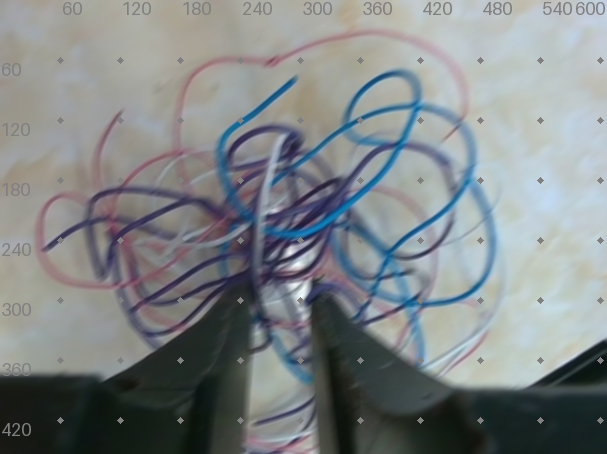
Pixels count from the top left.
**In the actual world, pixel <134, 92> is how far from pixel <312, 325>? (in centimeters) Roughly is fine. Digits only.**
13

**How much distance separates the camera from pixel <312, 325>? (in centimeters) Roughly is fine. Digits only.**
12

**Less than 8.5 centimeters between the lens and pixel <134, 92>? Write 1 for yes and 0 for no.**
0

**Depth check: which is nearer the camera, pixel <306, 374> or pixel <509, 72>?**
pixel <306, 374>

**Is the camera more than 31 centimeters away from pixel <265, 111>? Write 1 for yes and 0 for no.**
0

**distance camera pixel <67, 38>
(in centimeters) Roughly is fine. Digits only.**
18

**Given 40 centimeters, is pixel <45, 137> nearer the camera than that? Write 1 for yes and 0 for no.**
1

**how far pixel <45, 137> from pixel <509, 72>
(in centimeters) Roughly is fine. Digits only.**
23

